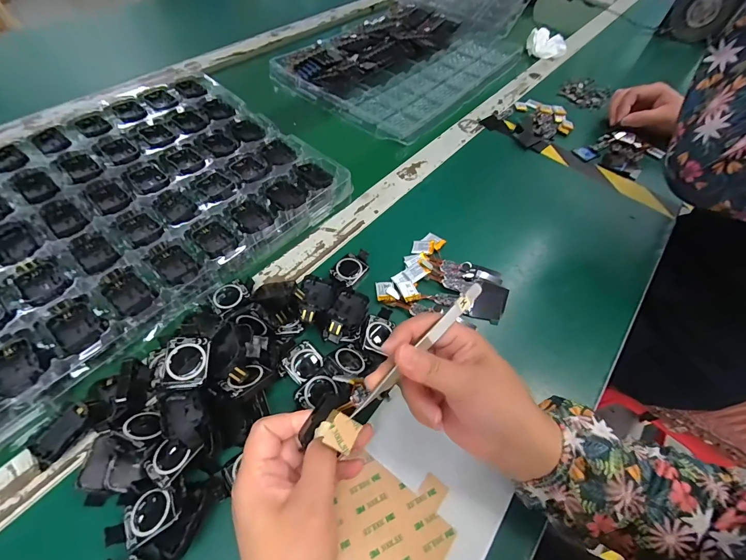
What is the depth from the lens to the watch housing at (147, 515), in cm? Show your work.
Edges: (105, 545), (175, 496)
True size across the view ~ 5.9 cm
Size in the image = sqrt((175 - 105)**2 + (545 - 496)**2) = 85 px
Focal length ~ 340 px
Distance from the camera = focal length * true size / size in the image = 340 * 5.9 / 85 = 23.6 cm
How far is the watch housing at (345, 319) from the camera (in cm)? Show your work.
Edges: (356, 291), (334, 343)
True size across the view ~ 5.4 cm
Size in the image = sqrt((356 - 334)**2 + (343 - 291)**2) = 56 px
Distance from the camera = focal length * true size / size in the image = 340 * 5.4 / 56 = 32.8 cm
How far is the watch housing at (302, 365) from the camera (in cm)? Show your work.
Edges: (288, 375), (317, 350)
True size across the view ~ 3.4 cm
Size in the image = sqrt((317 - 288)**2 + (375 - 350)**2) = 38 px
Distance from the camera = focal length * true size / size in the image = 340 * 3.4 / 38 = 30.4 cm
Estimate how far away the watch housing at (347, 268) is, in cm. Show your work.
Edges: (366, 251), (339, 281)
True size across the view ~ 4.5 cm
Size in the image = sqrt((366 - 339)**2 + (281 - 251)**2) = 40 px
Distance from the camera = focal length * true size / size in the image = 340 * 4.5 / 40 = 38.2 cm
